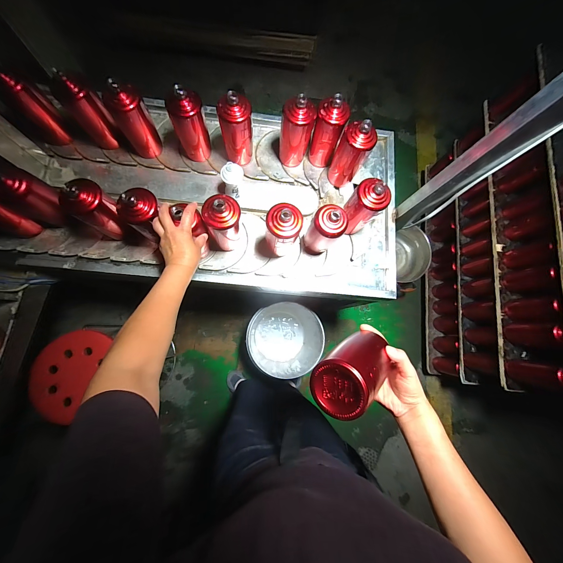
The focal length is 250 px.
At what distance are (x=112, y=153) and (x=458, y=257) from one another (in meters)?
1.467

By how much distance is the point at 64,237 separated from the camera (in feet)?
2.213

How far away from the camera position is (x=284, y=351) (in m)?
1.315

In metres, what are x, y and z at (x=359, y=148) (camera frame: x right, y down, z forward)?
(0.197, -0.336, 0.630)

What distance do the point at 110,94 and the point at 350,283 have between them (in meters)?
0.756

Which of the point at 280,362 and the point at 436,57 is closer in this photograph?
the point at 280,362

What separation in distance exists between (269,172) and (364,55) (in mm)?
1674

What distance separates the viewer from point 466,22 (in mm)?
1451

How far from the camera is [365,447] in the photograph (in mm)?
1314

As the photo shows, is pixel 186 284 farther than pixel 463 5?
No

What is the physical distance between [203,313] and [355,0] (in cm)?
211.7

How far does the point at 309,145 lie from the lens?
0.730 metres

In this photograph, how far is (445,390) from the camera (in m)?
1.408

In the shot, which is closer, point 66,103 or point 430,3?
point 66,103

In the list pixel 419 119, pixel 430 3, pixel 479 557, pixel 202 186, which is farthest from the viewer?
pixel 419 119

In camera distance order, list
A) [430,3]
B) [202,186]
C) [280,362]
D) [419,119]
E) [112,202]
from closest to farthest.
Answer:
[112,202], [202,186], [280,362], [430,3], [419,119]

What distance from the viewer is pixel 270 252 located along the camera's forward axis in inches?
27.76

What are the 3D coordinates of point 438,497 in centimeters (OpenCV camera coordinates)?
(21.5, 29.5, 34.2)

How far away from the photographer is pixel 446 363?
1.259 meters

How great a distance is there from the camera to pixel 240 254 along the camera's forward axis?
2.326 ft

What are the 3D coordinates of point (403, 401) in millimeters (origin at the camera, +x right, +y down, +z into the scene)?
(193, 189, 395)

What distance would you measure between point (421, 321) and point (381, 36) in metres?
1.871

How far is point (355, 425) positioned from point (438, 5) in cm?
246.2
